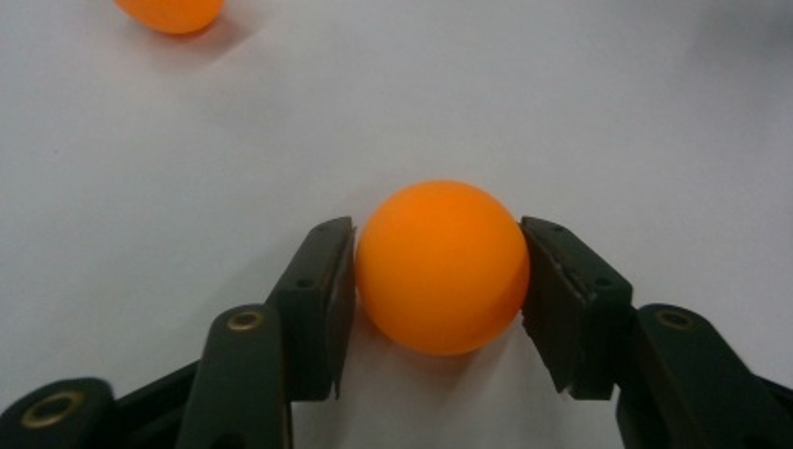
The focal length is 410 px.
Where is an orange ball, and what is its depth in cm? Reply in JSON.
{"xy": [442, 255], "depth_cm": 7.0}
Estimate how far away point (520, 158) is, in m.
0.14
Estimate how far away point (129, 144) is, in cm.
12.7
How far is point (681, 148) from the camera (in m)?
0.16
